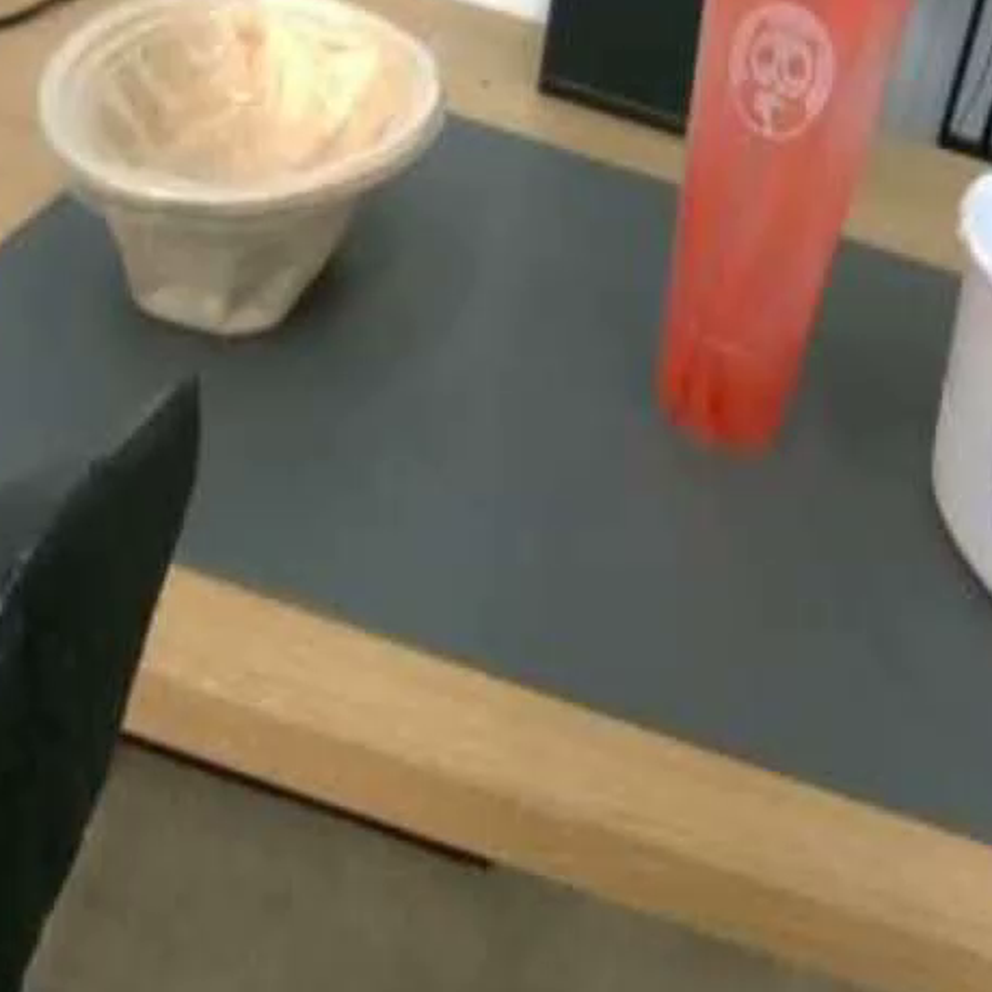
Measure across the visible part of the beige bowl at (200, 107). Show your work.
Actual size ≈ 13.8 cm
Edges: (97, 20), (345, 229)
Size in pixels = sqrt((345 - 97)^2 + (229 - 20)^2) = 324 px
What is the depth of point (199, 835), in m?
1.293
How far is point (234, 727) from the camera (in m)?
0.317
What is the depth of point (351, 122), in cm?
52.9
